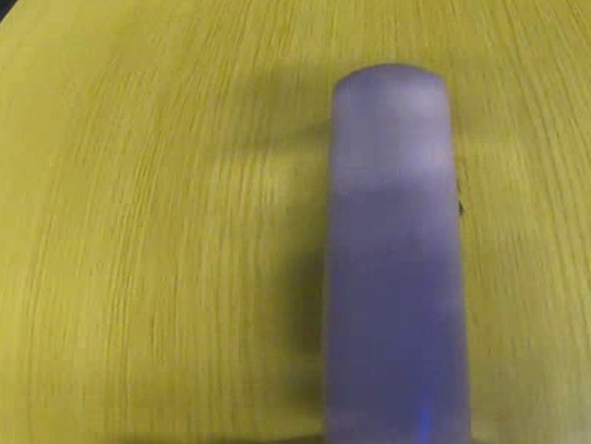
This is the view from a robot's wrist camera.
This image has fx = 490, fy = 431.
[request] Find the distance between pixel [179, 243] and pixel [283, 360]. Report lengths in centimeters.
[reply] Around 7.4 cm.
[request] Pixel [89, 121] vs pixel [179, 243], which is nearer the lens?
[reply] Pixel [179, 243] is closer.
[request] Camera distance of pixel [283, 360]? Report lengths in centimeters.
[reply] Somewhere near 17.9 cm.
